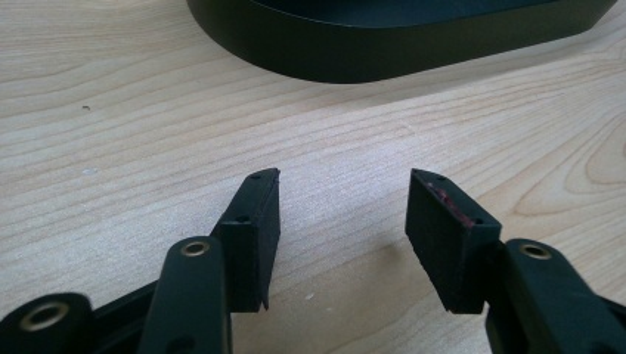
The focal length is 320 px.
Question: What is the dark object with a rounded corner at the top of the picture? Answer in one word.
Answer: Container

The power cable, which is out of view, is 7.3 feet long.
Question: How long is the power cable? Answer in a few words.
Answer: 7.3 feet

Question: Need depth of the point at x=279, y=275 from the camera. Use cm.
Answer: around 10.1 cm

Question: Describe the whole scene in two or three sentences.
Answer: Two black gripper fingers reach in from the bottom of the view, held apart with nothing between them. Below them is a pale surface with a wood grain pattern. Part of a dark container with a rounded corner sits at the top of the picture.

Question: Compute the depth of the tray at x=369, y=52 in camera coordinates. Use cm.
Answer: around 13.7 cm

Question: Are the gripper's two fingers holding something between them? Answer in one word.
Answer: No

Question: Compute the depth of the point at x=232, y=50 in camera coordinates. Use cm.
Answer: around 14.9 cm

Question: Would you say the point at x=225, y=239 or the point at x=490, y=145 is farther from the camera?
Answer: the point at x=490, y=145

